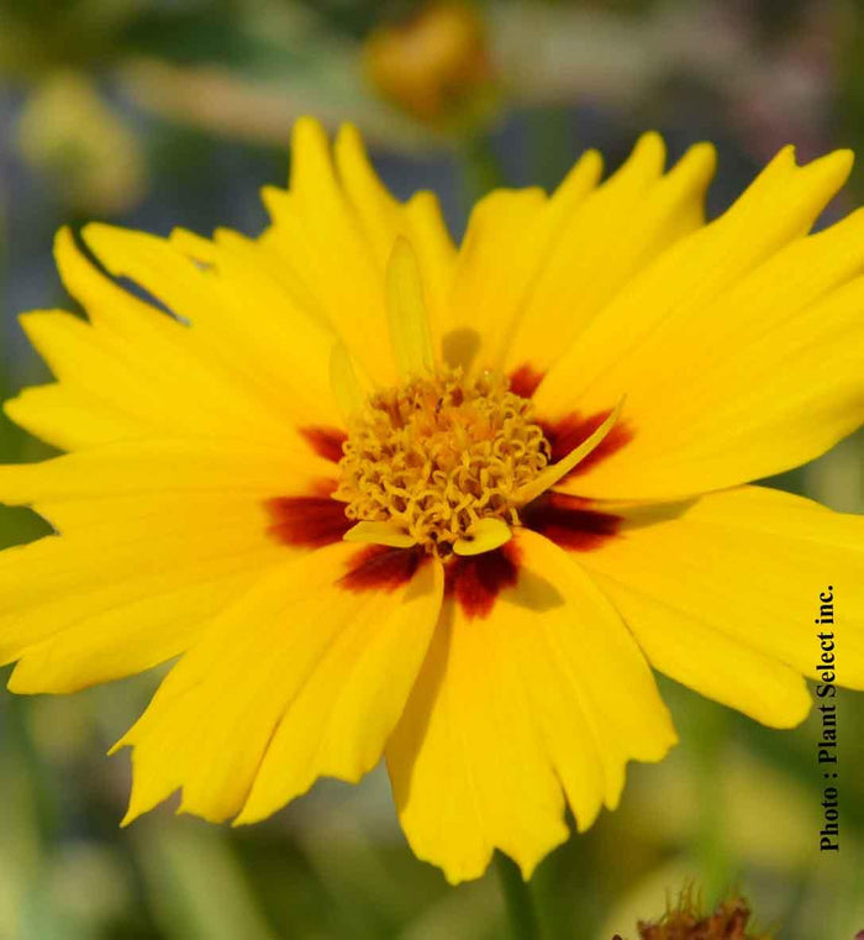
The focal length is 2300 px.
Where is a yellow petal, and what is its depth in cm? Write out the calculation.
Pixel: (727, 347)
Endpoints: (589, 495), (848, 159)
Size in pixels = sqrt((848 - 589)^2 + (495 - 159)^2) = 424 px
Physical size: about 2.4 cm
Depth = focal length * physical size / size in pixels = 2300 * 2.4 / 424 = 13.0 cm
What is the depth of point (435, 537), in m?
0.130
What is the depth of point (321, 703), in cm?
12.0
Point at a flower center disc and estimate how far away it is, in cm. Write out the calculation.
Pixel: (442, 456)
Endpoints: (336, 490), (538, 426)
Size in pixels = sqrt((538 - 336)^2 + (490 - 426)^2) = 212 px
Physical size: about 1.2 cm
Depth = focal length * physical size / size in pixels = 2300 * 1.2 / 212 = 13.0 cm
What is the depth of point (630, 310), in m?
0.133
